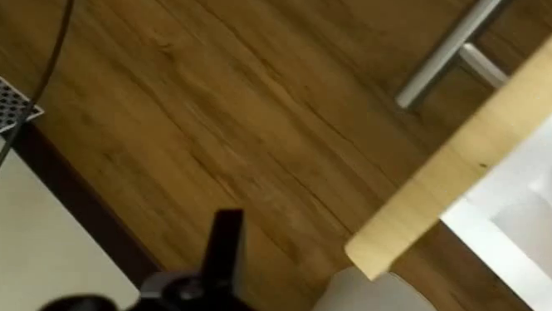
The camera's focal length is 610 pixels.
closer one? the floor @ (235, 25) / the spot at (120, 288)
The floor @ (235, 25).
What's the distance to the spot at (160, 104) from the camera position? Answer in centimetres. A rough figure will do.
Approximately 147 centimetres.
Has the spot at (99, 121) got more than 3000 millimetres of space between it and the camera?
No.
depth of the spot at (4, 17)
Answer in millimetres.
Approximately 1684 millimetres.
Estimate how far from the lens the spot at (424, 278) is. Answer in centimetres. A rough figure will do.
Approximately 125 centimetres.
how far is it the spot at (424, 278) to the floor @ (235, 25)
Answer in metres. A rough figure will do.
Approximately 0.66 metres.
